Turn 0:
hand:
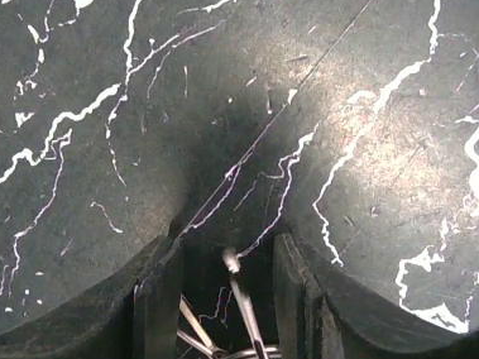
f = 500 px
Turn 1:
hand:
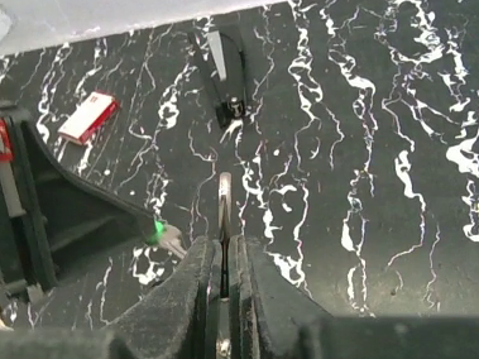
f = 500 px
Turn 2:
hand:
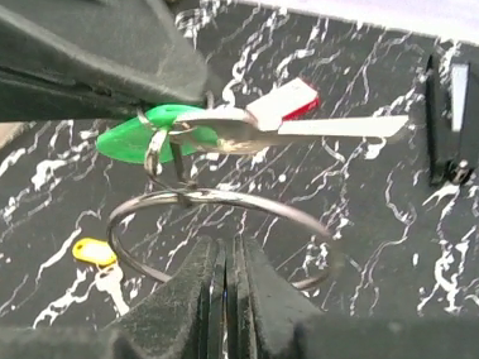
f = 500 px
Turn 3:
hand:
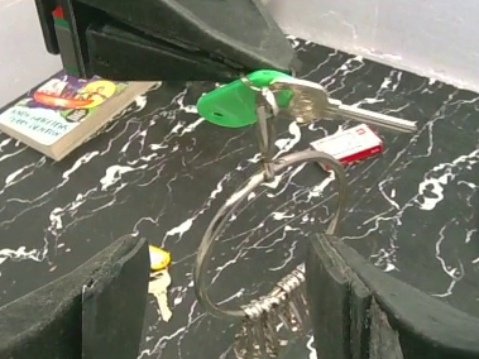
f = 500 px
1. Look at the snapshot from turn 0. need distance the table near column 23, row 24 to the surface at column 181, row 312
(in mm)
102 millimetres
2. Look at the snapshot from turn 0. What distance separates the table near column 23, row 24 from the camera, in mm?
151 millimetres
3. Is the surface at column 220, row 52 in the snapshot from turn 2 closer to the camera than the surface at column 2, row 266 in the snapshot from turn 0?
Nope
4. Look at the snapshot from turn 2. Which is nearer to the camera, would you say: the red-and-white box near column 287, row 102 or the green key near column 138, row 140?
The green key
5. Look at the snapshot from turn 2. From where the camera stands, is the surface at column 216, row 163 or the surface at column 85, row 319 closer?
The surface at column 85, row 319
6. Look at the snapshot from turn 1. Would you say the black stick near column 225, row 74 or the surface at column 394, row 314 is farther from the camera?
The black stick near column 225, row 74
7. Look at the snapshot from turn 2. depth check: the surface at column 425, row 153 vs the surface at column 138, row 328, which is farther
The surface at column 425, row 153
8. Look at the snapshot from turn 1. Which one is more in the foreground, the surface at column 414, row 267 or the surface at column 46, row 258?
The surface at column 46, row 258
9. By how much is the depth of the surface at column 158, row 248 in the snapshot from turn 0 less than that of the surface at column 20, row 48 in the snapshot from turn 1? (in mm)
618 millimetres
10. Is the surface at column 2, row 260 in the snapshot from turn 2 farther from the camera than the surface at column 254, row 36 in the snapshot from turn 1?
Nope
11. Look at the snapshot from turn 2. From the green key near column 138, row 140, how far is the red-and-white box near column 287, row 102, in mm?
412 millimetres
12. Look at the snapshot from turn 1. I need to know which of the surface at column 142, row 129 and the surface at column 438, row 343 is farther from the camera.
The surface at column 142, row 129
